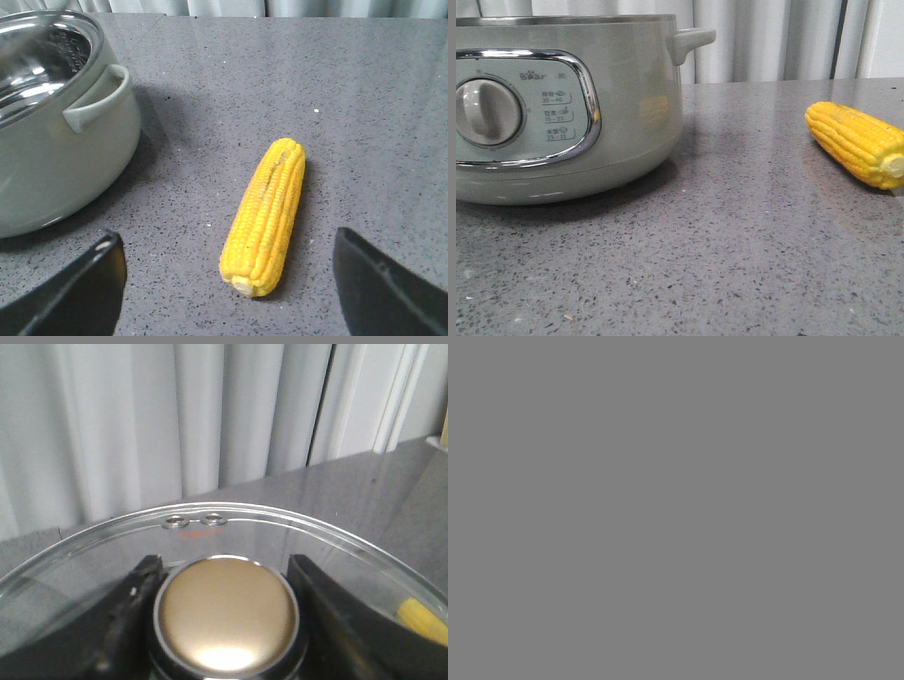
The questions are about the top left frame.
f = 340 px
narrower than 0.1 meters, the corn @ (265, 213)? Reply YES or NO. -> YES
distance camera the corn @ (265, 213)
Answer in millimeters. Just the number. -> 275
